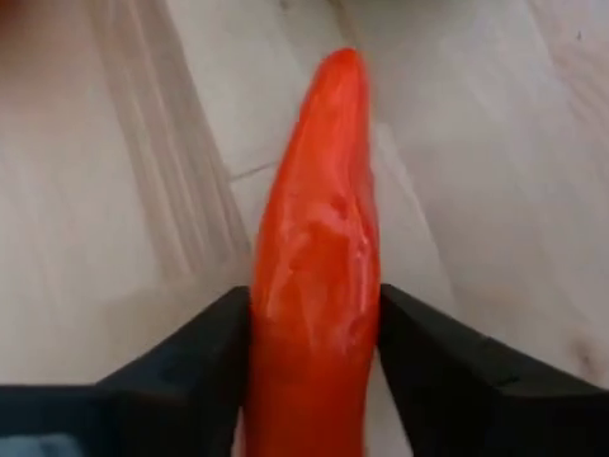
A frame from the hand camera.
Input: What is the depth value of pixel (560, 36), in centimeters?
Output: 11.7cm.
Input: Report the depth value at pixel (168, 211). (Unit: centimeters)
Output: 11.5cm.
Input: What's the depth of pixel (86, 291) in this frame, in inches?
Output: 4.5in.
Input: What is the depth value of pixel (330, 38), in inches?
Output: 4.6in.
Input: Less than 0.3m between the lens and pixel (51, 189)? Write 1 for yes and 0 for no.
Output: 1
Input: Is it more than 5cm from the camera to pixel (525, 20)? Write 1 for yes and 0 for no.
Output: 1
